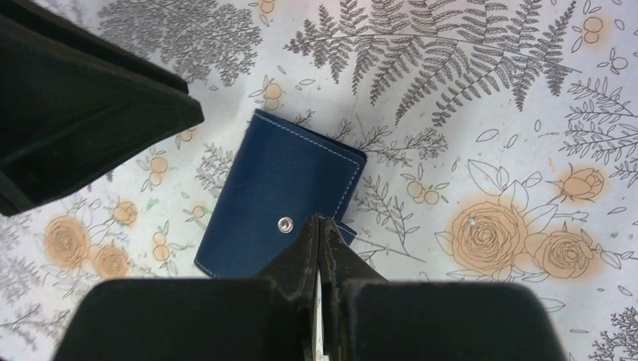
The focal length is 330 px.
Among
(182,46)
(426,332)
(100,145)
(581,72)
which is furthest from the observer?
(182,46)

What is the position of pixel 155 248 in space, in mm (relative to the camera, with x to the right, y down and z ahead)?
(-116, 45, 226)

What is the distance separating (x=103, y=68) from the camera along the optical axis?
119mm

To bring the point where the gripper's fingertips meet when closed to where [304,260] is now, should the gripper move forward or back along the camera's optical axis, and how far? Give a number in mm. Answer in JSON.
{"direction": "back", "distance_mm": 57}

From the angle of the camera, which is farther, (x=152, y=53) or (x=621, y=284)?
(x=152, y=53)

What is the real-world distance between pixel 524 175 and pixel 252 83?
0.554 feet

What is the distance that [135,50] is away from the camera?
220 mm

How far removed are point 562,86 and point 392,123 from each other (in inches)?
3.60

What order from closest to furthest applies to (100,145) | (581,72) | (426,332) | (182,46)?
(426,332) → (100,145) → (581,72) → (182,46)

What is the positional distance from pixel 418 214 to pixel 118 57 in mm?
174

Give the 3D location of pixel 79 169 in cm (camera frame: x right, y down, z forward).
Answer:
(-10.0, -0.6, 13.3)

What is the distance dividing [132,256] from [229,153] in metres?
0.105

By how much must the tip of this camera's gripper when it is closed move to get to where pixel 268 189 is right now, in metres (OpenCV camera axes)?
(-0.030, -0.015, 0.039)

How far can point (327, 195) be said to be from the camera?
0.596 ft

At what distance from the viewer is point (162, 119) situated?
145 mm

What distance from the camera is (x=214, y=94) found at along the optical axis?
8.30 inches

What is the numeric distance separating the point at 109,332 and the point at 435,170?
0.181 metres

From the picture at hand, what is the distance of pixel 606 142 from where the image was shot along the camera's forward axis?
0.170m

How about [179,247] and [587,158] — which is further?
[179,247]

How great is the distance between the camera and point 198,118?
0.158m

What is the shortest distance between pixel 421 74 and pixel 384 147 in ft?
0.151

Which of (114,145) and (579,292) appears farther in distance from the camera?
(579,292)

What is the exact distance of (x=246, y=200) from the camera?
190 millimetres

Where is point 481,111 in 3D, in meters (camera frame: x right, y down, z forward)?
(0.089, -0.041, 0.181)

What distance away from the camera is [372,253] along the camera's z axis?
0.647 ft

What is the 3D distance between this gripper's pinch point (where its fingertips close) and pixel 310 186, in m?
0.038

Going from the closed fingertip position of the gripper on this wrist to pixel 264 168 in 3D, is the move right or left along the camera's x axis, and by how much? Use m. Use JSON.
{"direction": "left", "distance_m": 0.033}
